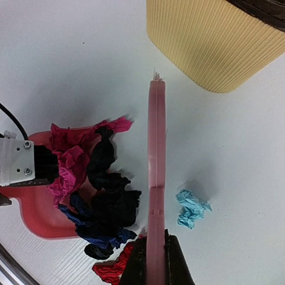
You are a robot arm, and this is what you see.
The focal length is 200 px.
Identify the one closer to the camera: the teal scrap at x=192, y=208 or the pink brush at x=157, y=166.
Should be the pink brush.
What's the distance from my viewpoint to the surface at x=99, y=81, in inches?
Depth: 11.6 inches.
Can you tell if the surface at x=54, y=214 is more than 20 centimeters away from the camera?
yes
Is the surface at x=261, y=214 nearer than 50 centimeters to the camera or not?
yes
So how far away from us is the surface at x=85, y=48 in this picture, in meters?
About 0.306 meters.
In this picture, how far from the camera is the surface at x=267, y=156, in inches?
I'd say 11.3 inches.
